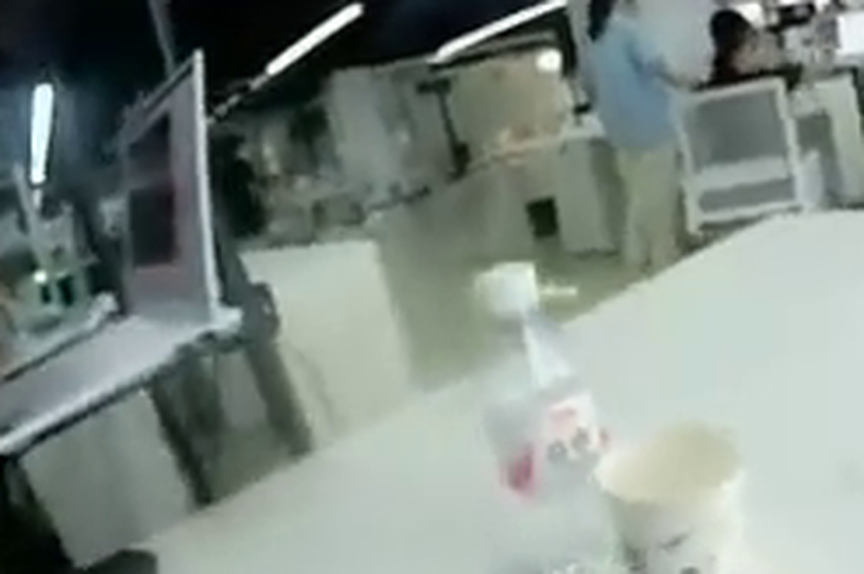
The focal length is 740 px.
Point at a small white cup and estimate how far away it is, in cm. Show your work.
Pixel: (701, 554)
Edge pixels: (619, 542), (743, 505)
Apparent size = √((743 − 619)² + (542 − 505)²) = 129 px
True size ≈ 5.9 cm
Depth = focal length × true size / apparent size = 740 × 5.9 / 129 = 33.8 cm
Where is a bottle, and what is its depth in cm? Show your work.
Pixel: (543, 432)
Edge pixels: (488, 433), (591, 398)
Apparent size = √((591 − 488)² + (433 − 398)²) = 109 px
True size ≈ 5.4 cm
Depth = focal length × true size / apparent size = 740 × 5.4 / 109 = 36.7 cm
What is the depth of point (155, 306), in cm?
75.2
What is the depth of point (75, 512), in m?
1.63
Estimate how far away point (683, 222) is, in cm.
373.3
